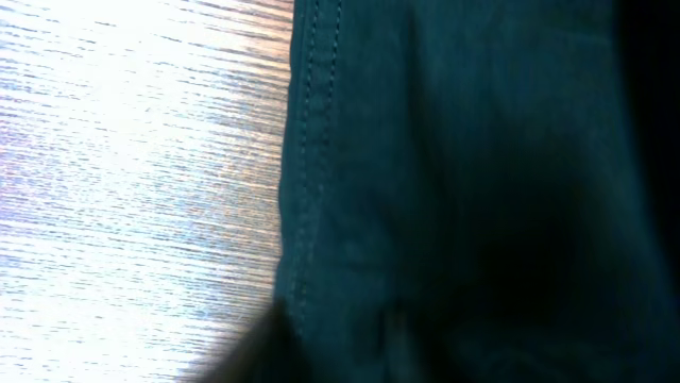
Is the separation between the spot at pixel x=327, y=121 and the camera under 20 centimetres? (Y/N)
Y.
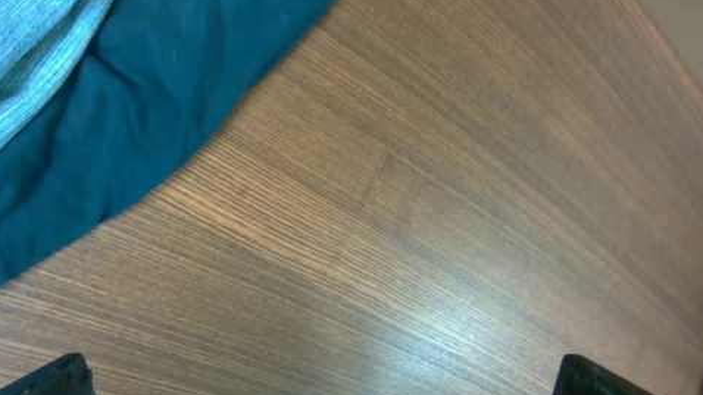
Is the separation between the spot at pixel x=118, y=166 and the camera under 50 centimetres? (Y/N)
Y.
